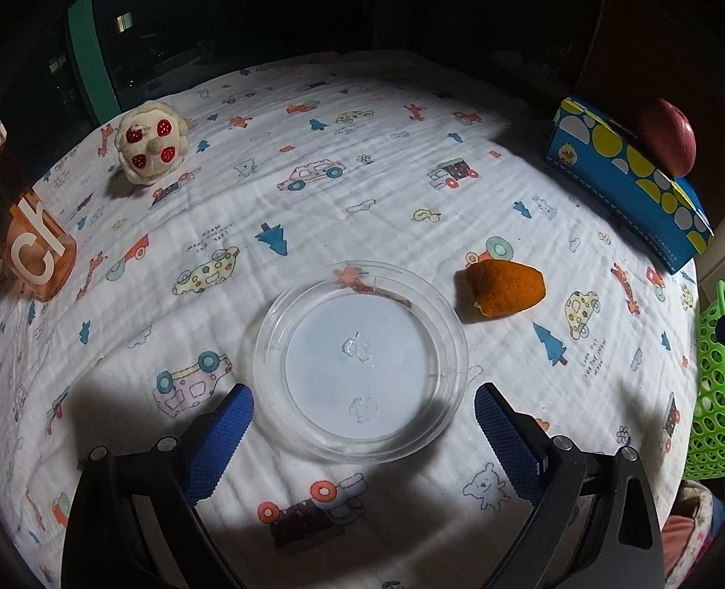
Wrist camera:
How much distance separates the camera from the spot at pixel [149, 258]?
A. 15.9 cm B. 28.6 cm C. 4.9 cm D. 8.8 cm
A
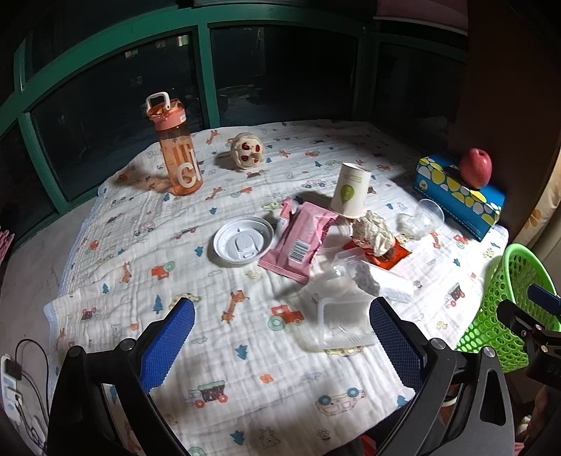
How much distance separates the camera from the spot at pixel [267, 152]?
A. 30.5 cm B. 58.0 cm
B
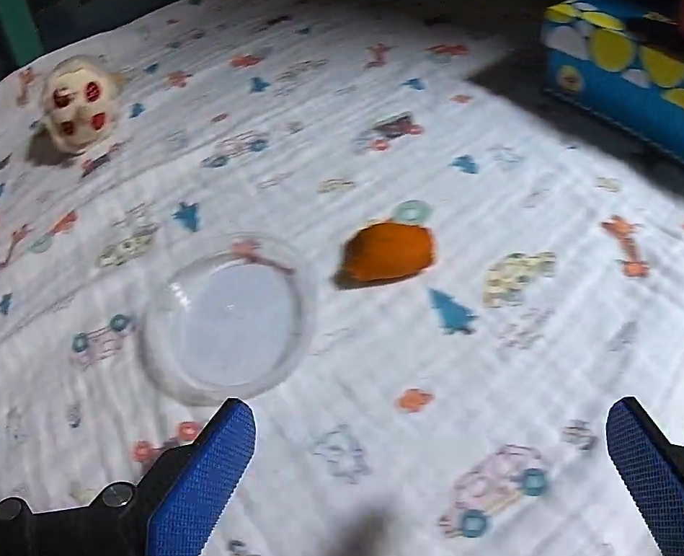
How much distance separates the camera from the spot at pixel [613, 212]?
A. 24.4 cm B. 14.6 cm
A
